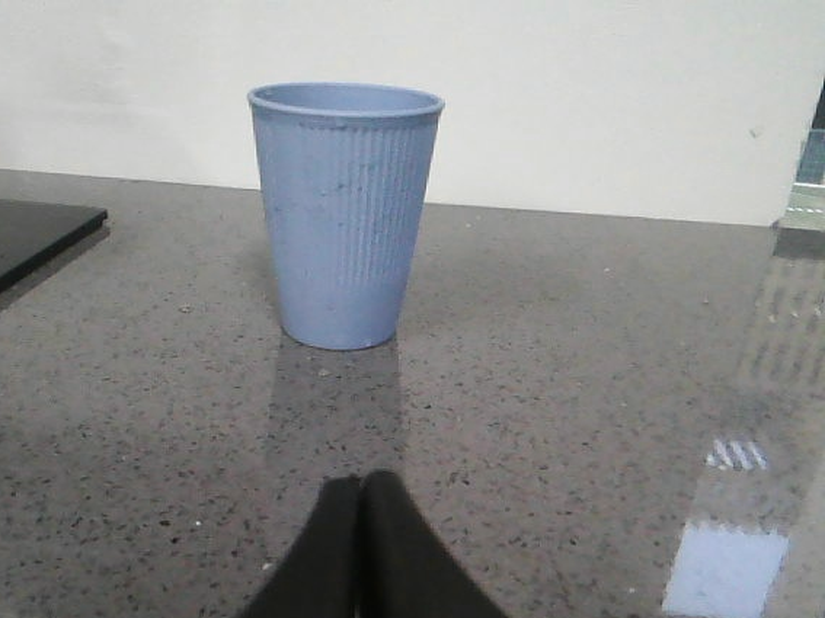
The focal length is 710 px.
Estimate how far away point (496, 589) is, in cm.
20.5
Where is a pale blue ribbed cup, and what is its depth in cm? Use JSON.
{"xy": [345, 149], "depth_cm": 27.7}
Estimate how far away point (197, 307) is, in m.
0.365
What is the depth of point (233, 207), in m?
0.523
